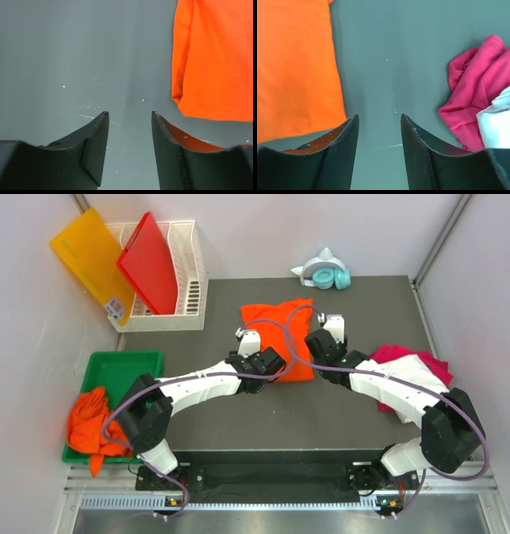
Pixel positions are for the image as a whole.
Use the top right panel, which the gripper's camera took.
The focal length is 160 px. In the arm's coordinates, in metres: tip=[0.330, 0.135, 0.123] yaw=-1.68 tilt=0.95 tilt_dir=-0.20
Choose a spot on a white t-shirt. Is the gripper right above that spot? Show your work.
White t-shirt: pixel (496, 123)
Where the gripper would land: (371, 113)
Gap right in the image ≈ 0.154 m
Gap up in the image ≈ -0.009 m
Image right, in the arm's axes = (cos(yaw), sin(yaw)) = (cos(-1.68), sin(-1.68)) = (-0.109, -0.994)
Image up, in the arm's axes = (-sin(yaw), cos(yaw)) = (0.994, -0.109)
Move = gap right · image right + gap up · image up = 0.154 · (-0.109, -0.994) + (-0.009) · (0.994, -0.109) = (-0.026, -0.152) m
New position = tip + move = (0.330, 0.135) + (-0.026, -0.152) = (0.304, -0.017) m
Length of the move = √((-0.026)² + (-0.152)²) = 0.154 m
Lined up (within 0.02 m)? 0.154 ≥ 0.02, so no
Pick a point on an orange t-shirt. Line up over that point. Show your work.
Orange t-shirt: pixel (293, 67)
Where the gripper would land: (371, 113)
Gap right in the image ≈ -0.116 m
Gap up in the image ≈ 0.066 m
Image right, in the arm's axes = (cos(yaw), sin(yaw)) = (cos(-1.68), sin(-1.68)) = (-0.109, -0.994)
Image up, in the arm's axes = (-sin(yaw), cos(yaw)) = (0.994, -0.109)
Move = gap right · image right + gap up · image up = -0.116 · (-0.109, -0.994) + 0.066 · (0.994, -0.109) = (0.078, 0.108) m
New position = tip + move = (0.330, 0.135) + (0.078, 0.108) = (0.408, 0.243) m
Length of the move = √(0.078² + 0.108²) = 0.133 m
Already lined up (within 0.02 m)? 0.133 ≥ 0.02, so no
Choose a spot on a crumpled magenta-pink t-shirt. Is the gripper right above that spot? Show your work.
Crumpled magenta-pink t-shirt: pixel (470, 95)
Where the gripper would land: (371, 113)
Gap right in the image ≈ 0.158 m
Gap up in the image ≈ 0.030 m
Image right, in the arm's axes = (cos(yaw), sin(yaw)) = (cos(-1.68), sin(-1.68)) = (-0.109, -0.994)
Image up, in the arm's axes = (-sin(yaw), cos(yaw)) = (0.994, -0.109)
Move = gap right · image right + gap up · image up = 0.158 · (-0.109, -0.994) + 0.030 · (0.994, -0.109) = (0.013, -0.160) m
New position = tip + move = (0.330, 0.135) + (0.013, -0.160) = (0.343, -0.025) m
Length of the move = √(0.013² + (-0.160)²) = 0.161 m
Lined up (within 0.02 m)? 0.161 ≥ 0.02, so no
